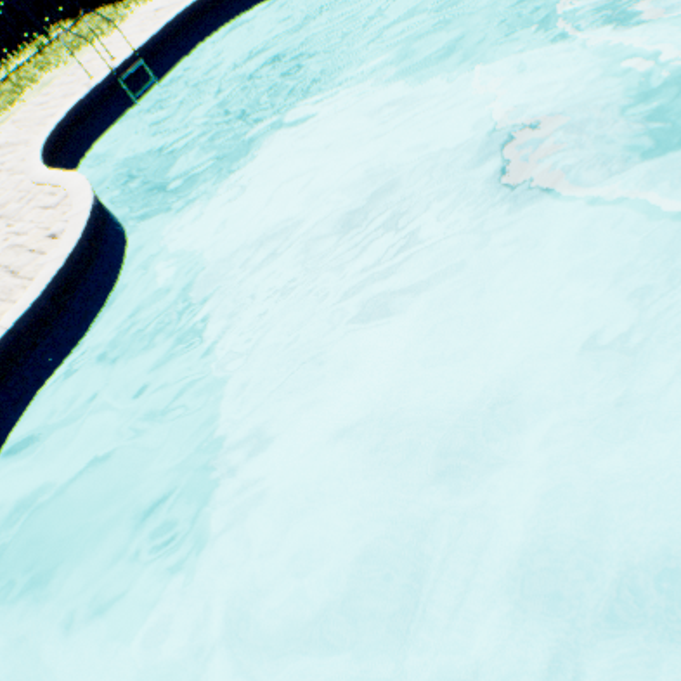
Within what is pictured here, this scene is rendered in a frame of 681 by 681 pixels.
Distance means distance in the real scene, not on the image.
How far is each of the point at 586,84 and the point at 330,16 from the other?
688 centimetres

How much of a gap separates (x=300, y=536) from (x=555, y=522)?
9.04 ft

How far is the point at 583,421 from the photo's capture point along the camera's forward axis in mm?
5367

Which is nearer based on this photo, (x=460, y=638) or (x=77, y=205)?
(x=460, y=638)

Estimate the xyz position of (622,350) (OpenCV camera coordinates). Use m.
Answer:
(3.06, 0.12, 5.67)

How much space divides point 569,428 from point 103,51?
13408 millimetres

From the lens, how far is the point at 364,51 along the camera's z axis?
13.4 m

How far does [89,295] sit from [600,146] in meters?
7.01

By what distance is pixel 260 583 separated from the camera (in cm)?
593

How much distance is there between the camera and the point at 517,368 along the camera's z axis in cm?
616

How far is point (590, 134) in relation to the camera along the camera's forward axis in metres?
7.86

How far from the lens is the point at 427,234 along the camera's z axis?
847cm

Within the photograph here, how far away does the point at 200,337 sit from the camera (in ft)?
29.4

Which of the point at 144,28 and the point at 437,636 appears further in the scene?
the point at 144,28

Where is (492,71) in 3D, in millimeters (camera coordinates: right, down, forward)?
(2979, -5109, 10748)

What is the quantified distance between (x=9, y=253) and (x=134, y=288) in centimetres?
163

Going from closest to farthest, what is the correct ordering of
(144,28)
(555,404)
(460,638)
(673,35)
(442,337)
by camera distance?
1. (460,638)
2. (555,404)
3. (442,337)
4. (673,35)
5. (144,28)

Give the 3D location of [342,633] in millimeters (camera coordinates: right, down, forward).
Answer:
(32, 2816, 5154)

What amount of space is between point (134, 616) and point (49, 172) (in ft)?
22.1

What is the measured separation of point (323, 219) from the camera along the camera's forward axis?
10062 mm

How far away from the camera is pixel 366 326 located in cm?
777

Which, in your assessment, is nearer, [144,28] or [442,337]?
[442,337]

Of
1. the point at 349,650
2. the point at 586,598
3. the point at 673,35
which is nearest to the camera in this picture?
the point at 586,598
